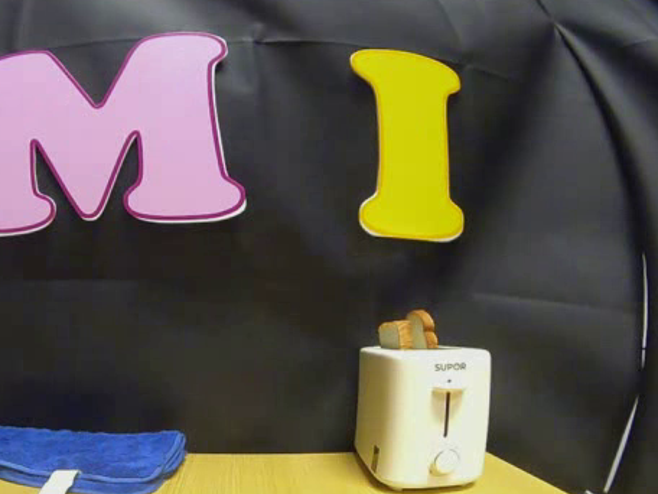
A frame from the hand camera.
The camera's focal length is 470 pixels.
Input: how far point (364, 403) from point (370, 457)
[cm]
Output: 8.8 centimeters.
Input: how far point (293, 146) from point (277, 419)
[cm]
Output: 40.9 centimeters.
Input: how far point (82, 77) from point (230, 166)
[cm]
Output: 26.3 centimeters.
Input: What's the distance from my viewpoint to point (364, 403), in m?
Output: 0.552 meters.
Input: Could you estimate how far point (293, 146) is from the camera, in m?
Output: 0.602 meters.
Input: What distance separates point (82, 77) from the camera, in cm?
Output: 56.4 centimeters.
